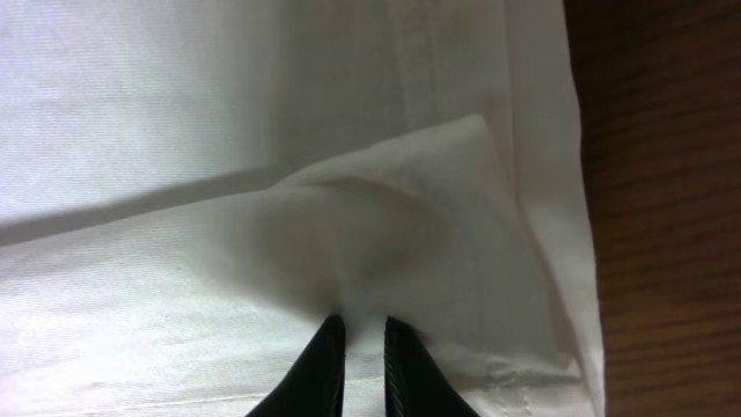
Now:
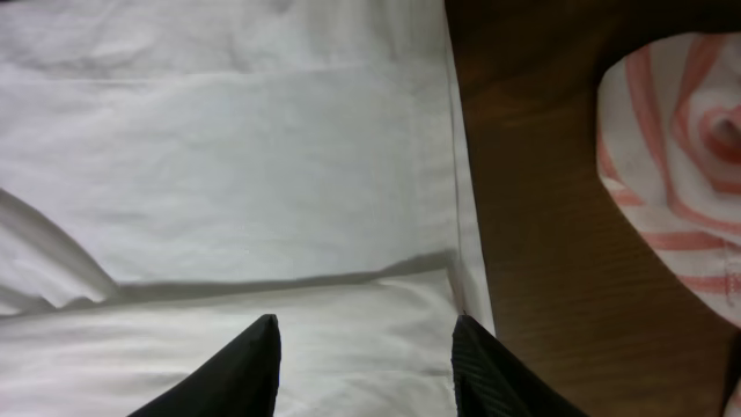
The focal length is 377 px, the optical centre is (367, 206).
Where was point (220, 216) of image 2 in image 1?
out of view
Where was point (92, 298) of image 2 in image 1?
out of view
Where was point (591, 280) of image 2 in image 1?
out of view
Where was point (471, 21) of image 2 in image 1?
out of view
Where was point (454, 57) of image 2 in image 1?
out of view
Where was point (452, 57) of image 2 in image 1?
out of view
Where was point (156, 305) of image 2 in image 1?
out of view
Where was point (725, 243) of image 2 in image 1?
out of view
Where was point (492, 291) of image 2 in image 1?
[607, 236]
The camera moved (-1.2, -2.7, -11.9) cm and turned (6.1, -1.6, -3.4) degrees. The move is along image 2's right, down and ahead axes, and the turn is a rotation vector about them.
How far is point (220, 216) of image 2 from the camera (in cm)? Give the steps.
Same point in image 1: out of view, so can't triangulate
Depth by eye ≈ 20.7 cm
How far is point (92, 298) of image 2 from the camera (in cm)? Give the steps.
Same point in image 1: out of view, so can't triangulate
Depth by eye ≈ 23.4 cm
